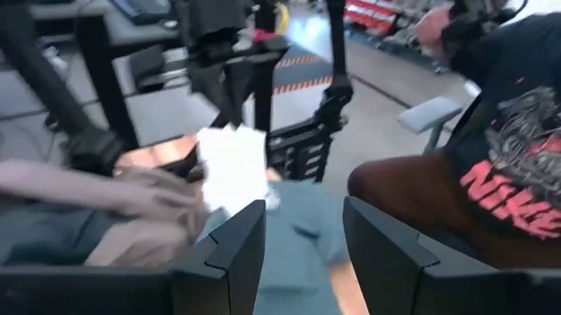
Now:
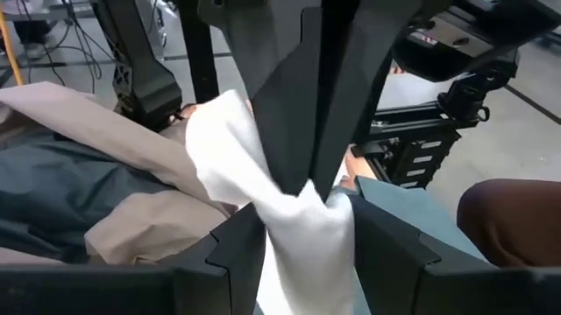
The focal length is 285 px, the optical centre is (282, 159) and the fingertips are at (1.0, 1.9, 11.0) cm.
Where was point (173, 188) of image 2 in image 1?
[138, 217]
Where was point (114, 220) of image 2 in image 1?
[104, 246]
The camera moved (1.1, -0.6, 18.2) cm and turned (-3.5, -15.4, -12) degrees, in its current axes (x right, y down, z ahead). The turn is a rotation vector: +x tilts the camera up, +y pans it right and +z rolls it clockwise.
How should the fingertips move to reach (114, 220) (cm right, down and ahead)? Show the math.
Same point in image 1: (104, 246)
Lens distortion: small
Corrected for the turn = (104, 246) rotated by (3.5, 15.4, 12) degrees = (188, 192)
Disparity in x = 188 − 114 = 74 px
Pixels from centre = 188 − 282 = -94 px
Depth = (focal length × move right − pixels from centre × move ahead) ÷ disparity = (285 × 1.1 − (-94) × 18.2) ÷ 74 = (313.5 − (-1710.8)) ÷ 74 = 2024.3 ÷ 74 = 27.4 cm
Right of the camera ≈ -16.4 cm
Down from the camera ≈ 5.9 cm
From the fingertips = (right, down, depth) − fingertips = (-16.4, 5.9, 27.4) − (1.0, 1.9, 11.0) = (-17.4, 4.0, 16.4) cm
If I closed now, would that point be between the fingertips? no
